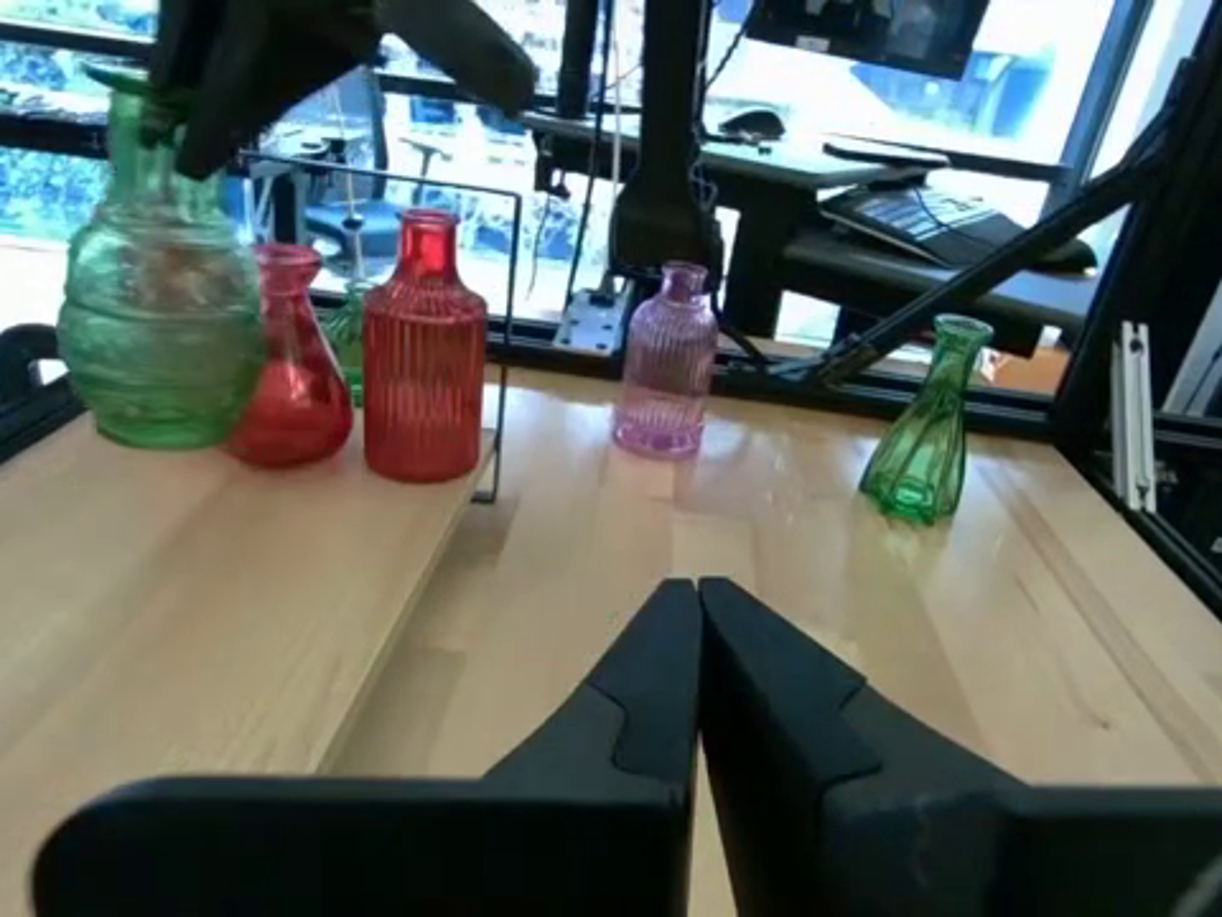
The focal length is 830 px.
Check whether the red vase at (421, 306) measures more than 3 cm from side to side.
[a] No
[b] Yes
b
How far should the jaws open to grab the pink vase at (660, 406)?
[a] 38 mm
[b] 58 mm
b
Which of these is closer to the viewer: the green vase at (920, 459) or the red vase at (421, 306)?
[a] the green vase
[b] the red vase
b
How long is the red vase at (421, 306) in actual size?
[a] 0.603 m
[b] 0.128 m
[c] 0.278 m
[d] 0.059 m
b
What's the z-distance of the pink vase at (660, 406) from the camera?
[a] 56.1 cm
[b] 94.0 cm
a
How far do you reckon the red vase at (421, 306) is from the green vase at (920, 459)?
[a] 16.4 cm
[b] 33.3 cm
b
